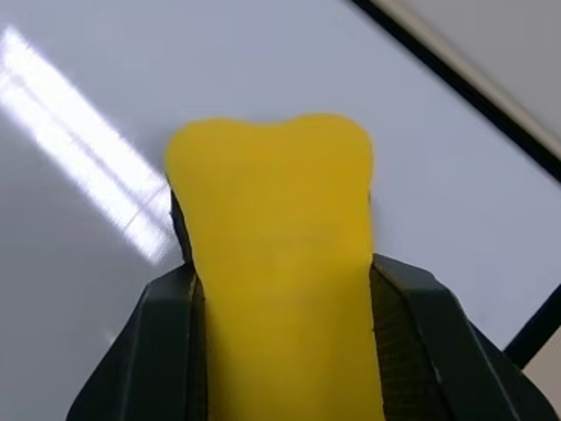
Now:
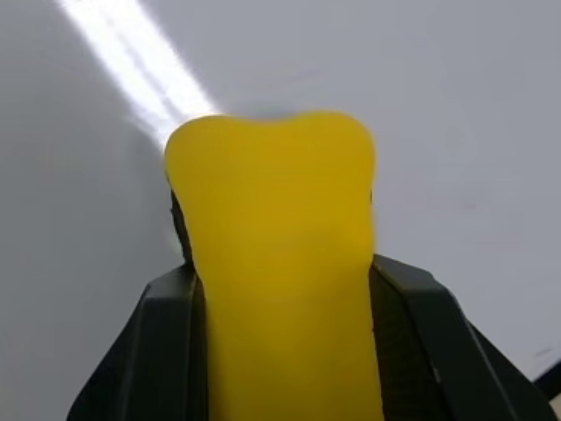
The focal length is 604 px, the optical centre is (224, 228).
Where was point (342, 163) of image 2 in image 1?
moved
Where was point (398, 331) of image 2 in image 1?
on the gripper
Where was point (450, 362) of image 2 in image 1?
on the gripper
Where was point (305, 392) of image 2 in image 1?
moved
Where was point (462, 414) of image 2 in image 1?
on the gripper
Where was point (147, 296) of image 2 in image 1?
on the gripper
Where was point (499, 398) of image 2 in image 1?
on the gripper
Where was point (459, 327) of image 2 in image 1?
on the gripper
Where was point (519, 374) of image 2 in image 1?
on the gripper
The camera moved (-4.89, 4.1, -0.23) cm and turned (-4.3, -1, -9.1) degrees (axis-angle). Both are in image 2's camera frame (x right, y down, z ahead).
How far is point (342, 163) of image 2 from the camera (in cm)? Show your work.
In image 1: it moved, so can't triangulate
Depth ≈ 10.2 cm
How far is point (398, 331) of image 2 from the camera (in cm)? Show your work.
In image 1: it moves with the camera, so can't triangulate
Depth ≈ 8.1 cm
